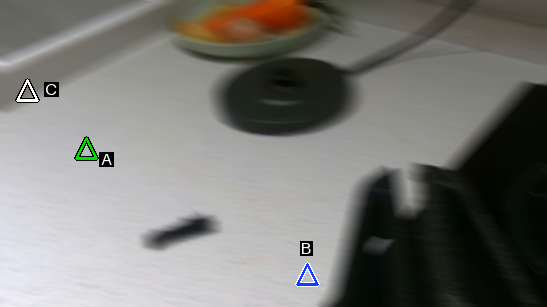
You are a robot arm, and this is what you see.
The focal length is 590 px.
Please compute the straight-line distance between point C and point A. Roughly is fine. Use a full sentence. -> Going straight from point C to point A covers 0.14 m.
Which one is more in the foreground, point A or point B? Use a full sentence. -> Between point A and point B, the one that comes first in depth is point B.
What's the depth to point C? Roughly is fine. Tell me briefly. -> From the lens, point C is about 0.71 m away.
